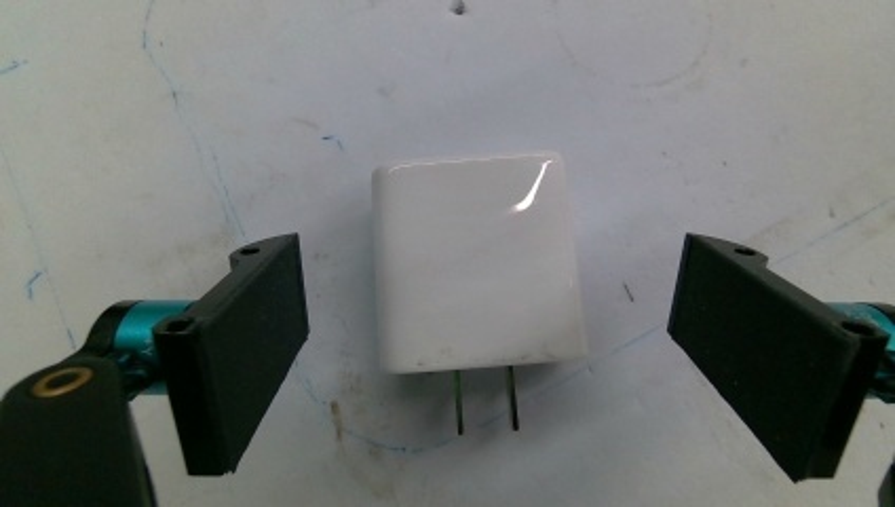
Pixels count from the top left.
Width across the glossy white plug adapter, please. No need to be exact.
45 millimeters

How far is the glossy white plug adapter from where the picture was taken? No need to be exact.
102 millimeters

